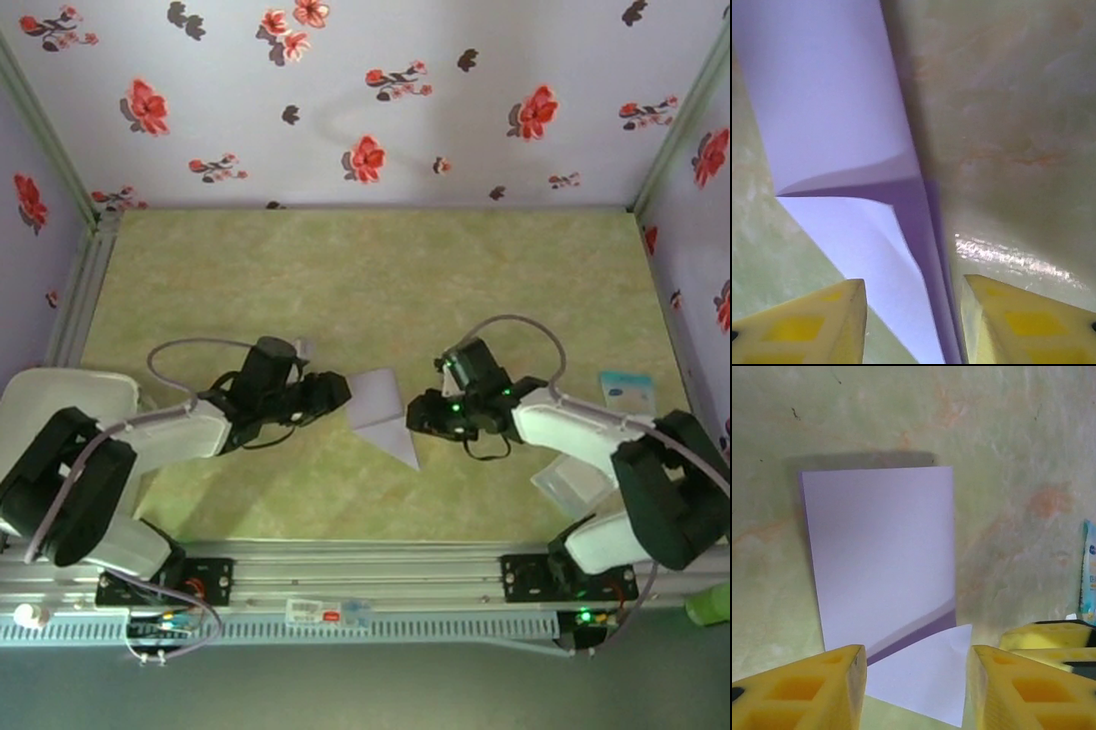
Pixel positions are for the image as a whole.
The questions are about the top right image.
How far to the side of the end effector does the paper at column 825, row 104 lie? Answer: left by 1.5 inches
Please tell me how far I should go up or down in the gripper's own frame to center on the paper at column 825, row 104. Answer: up by 1.4 inches
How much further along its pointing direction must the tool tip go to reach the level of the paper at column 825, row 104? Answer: roughly 3.1 inches
